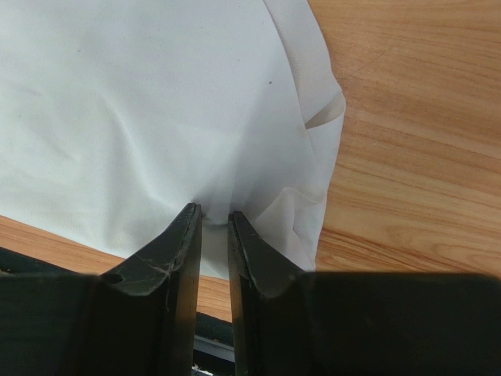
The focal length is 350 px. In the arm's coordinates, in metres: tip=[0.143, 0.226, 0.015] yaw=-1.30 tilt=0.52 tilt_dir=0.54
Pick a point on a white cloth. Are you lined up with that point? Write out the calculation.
White cloth: pixel (87, 105)
Where the gripper would land: (214, 218)
Error right in the picture: about -0.052 m
Error up in the picture: about 0.048 m
Picture right, in the arm's axes = (cos(yaw), sin(yaw)) = (cos(-1.30), sin(-1.30)) = (0.267, -0.964)
Picture up, in the arm's axes = (-sin(yaw), cos(yaw)) = (0.964, 0.267)
Move = error right * picture right + error up * picture up = -0.052 * (0.267, -0.964) + 0.048 * (0.964, 0.267) = (0.032, 0.063) m
Goal = tip + move = (0.143, 0.226) + (0.032, 0.063) = (0.175, 0.289) m
Length of the move = sqrt(0.032^2 + 0.063^2) = 0.071 m
Lined up (within 0.02 m)? 0.071 >= 0.02, so no
